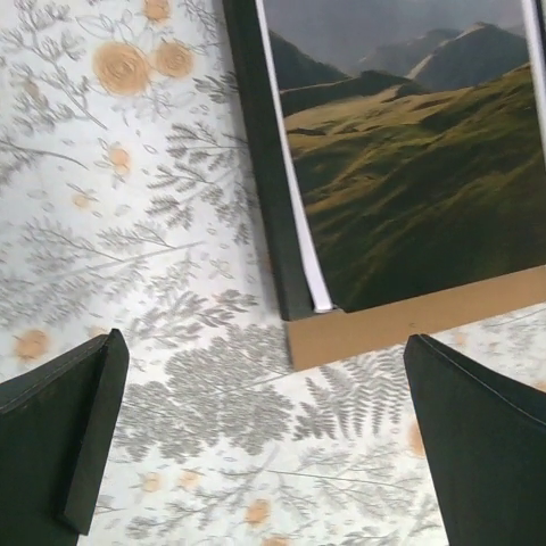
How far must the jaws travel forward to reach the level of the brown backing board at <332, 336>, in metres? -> Roughly 0.149 metres.
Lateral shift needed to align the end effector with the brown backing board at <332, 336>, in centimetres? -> Roughly 5.3 centimetres to the right for the brown backing board at <332, 336>.
